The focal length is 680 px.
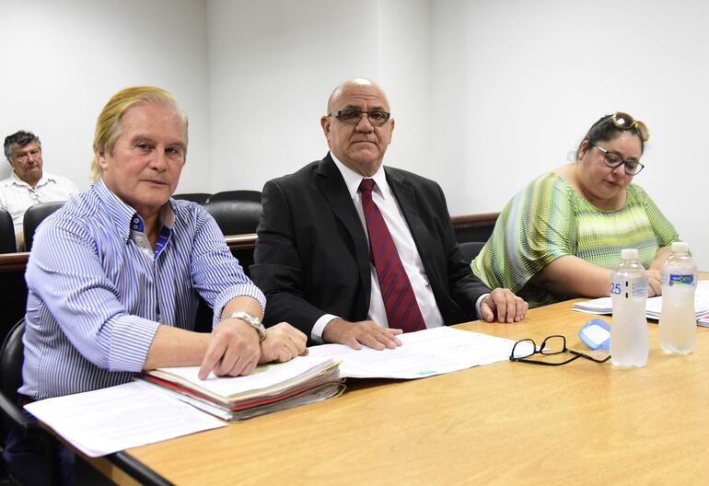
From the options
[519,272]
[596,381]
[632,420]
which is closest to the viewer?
[632,420]

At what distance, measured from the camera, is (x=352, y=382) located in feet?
4.41

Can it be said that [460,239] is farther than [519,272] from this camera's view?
Yes

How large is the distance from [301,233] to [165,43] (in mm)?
5130

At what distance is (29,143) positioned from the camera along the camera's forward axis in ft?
18.5

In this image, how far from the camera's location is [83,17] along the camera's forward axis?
20.0ft

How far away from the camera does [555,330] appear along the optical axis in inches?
70.4

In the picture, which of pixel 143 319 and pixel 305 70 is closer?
pixel 143 319

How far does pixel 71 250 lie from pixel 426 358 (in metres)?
0.80

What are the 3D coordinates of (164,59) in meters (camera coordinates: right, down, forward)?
(-1.85, -1.79, 6.60)

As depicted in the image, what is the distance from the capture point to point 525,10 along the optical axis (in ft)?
14.3

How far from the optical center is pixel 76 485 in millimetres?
1123

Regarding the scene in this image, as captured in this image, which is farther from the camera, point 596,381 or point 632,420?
point 596,381

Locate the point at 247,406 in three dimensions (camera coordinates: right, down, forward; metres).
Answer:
(-0.18, 0.28, 1.14)

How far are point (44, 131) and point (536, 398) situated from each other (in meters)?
5.79

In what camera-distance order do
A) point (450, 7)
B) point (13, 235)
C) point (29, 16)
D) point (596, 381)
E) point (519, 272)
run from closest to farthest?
point (596, 381) → point (519, 272) → point (13, 235) → point (450, 7) → point (29, 16)

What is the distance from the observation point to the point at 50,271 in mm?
1405

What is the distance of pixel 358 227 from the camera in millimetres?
2129

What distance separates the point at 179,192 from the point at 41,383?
216 inches

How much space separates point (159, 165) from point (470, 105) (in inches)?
139

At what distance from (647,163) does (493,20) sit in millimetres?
1479

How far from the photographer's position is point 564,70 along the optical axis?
4.19 metres

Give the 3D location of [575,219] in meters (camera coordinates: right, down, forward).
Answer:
(0.80, -0.09, 2.46)
